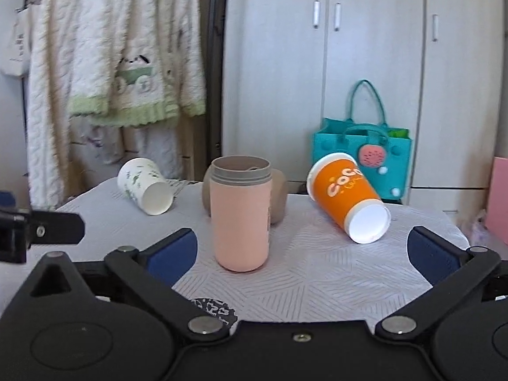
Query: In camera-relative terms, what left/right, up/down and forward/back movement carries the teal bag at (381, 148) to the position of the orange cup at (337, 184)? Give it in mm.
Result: left: 184 millimeters; down: 60 millimeters; back: 483 millimeters
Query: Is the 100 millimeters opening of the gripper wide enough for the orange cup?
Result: yes
